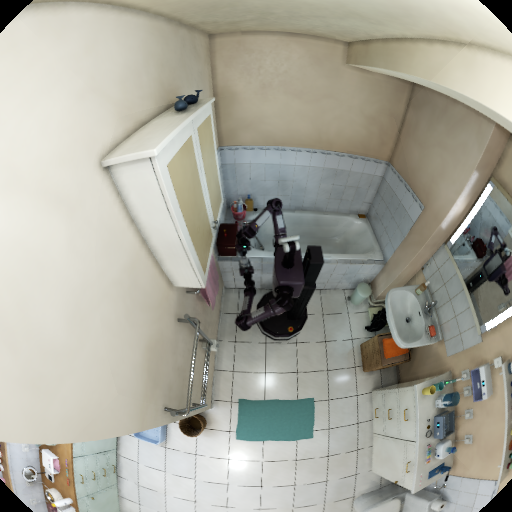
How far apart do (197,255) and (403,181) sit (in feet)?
6.371

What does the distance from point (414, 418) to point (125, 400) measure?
1.793m

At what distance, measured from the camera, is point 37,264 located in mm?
234

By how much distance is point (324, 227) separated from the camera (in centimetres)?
246.7

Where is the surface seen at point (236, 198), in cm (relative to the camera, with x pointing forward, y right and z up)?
(228.7, -22.5, 66.3)

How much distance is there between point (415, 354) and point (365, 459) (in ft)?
4.097

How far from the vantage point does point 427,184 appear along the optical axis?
3.929ft

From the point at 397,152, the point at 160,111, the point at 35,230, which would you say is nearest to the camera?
the point at 35,230

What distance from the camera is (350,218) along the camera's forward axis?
2.330 meters

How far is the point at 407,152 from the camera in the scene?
4.540 ft

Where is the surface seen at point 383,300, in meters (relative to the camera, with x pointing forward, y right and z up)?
(2.096, 1.537, -0.537)

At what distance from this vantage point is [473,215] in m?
0.858

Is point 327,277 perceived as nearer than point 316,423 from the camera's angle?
No

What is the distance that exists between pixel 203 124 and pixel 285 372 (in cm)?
211.8

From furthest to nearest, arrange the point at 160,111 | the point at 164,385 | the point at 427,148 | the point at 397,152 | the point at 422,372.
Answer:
the point at 397,152, the point at 422,372, the point at 427,148, the point at 164,385, the point at 160,111

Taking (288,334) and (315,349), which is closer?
(288,334)

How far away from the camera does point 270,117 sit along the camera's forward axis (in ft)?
4.992

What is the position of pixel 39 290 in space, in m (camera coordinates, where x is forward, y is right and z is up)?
(0.236, -0.428, -0.068)

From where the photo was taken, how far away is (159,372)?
73.2 centimetres

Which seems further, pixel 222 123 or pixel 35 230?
pixel 222 123

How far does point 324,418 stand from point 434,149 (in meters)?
2.606

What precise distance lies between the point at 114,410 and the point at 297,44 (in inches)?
91.15

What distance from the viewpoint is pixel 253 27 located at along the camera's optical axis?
0.771 metres
